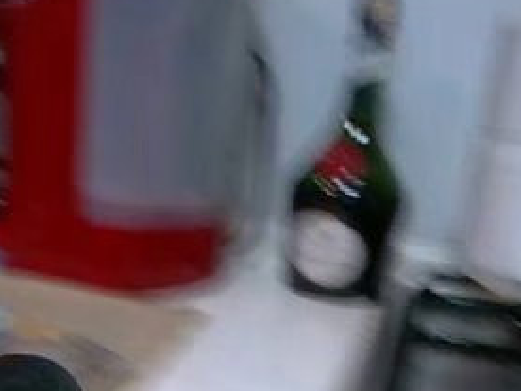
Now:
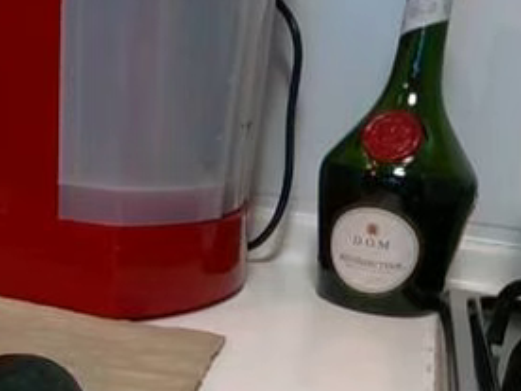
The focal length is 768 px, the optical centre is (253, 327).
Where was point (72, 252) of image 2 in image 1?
[95, 249]
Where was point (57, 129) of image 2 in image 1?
[86, 158]
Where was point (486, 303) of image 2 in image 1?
[417, 295]
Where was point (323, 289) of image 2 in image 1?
[288, 281]
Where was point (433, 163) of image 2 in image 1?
[375, 186]
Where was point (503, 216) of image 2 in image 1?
[433, 227]
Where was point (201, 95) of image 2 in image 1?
[193, 133]
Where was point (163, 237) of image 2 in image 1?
[163, 238]
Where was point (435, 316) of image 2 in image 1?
[376, 305]
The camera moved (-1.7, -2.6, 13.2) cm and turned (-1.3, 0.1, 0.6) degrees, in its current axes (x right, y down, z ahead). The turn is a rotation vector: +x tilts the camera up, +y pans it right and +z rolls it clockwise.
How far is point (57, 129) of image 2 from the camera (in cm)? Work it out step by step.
Match in image 1: (86, 158)
Lens distortion: small
Corrected for the turn = (86, 158) rotated by (1.3, -0.1, -0.6) degrees = (82, 141)
Shift in x = 82 - 57 = 25 px
Pixels from centre = 82 - 253 = -171 px
Depth = (focal length * move right - pixels from centre * move ahead) / shift = (768 * (-1.7) - (-171) * 13.2) / 25 = (-1305.6 - (-2257.2)) / 25 = 951.6 / 25 = 38.1 cm
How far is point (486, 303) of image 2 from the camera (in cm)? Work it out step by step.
Match in image 1: (417, 295)
Lens distortion: small
Corrected for the turn = (417, 295) rotated by (1.3, -0.1, -0.6) degrees = (415, 276)
Shift in x = 415 - 486 = -71 px
Pixels from centre = 415 - 253 = 162 px
Depth = (focal length * move right - pixels from centre * move ahead) / shift = (768 * (-1.7) - 162 * 13.2) / (-71) = (-1305.6 - 2138.4) / (-71) = -3444 / (-71) = 48.5 cm
